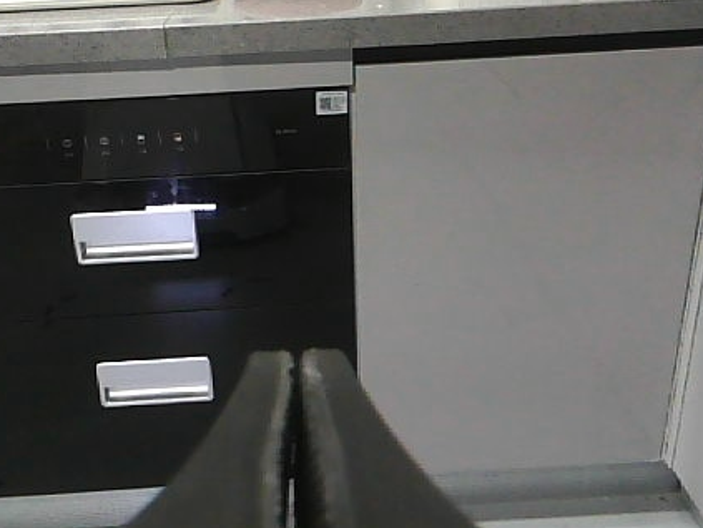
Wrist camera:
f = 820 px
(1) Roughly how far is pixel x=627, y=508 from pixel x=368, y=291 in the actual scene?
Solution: 0.595 m.
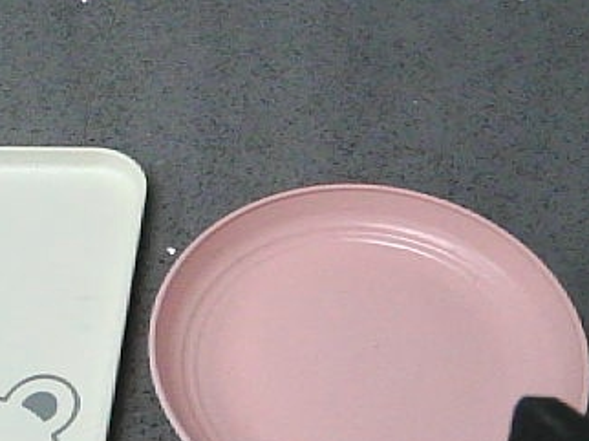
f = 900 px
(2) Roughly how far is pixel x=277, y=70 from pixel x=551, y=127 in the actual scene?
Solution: 0.181 m.
